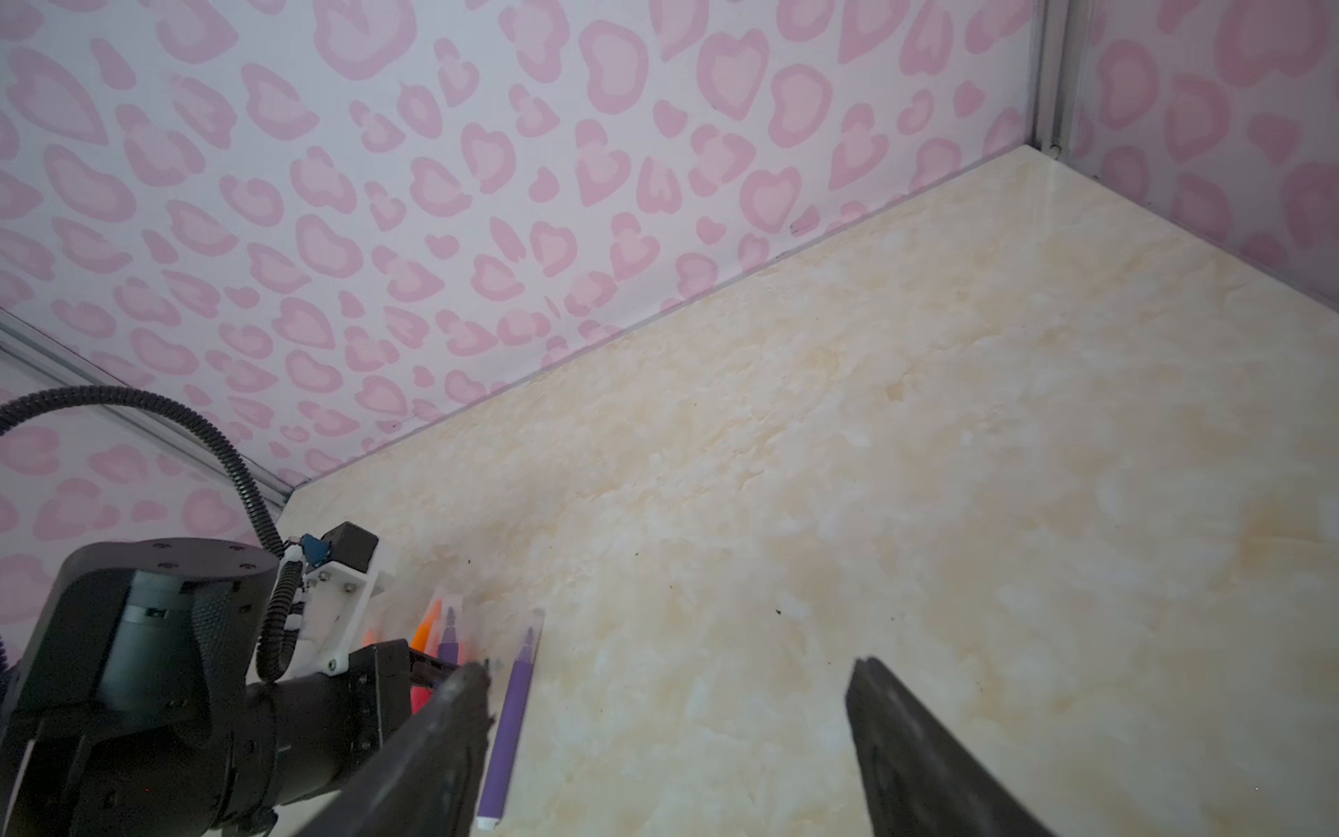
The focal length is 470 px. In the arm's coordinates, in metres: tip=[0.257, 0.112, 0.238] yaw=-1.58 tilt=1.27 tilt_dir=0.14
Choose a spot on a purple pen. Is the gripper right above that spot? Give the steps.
Purple pen: at (518, 687)
Spot straight below the gripper: (857, 819)
Gap right in the picture ≈ -0.230 m
Gap up in the picture ≈ 0.087 m
Picture right, in the arm's axes = (cos(yaw), sin(yaw)) = (cos(-1.58), sin(-1.58)) = (-0.009, -1.000)
Picture up, in the arm's axes = (-sin(yaw), cos(yaw)) = (1.000, -0.009)
Move = gap right * picture right + gap up * picture up = -0.230 * (-0.009, -1.000) + 0.087 * (1.000, -0.009) = (0.089, 0.229) m
New position = tip + move = (0.257, 0.112) + (0.089, 0.229) = (0.346, 0.341) m
Distance to move = sqrt(0.089^2 + 0.229^2) = 0.246 m
Lined up (within 0.02 m)? 0.246 >= 0.02, so no
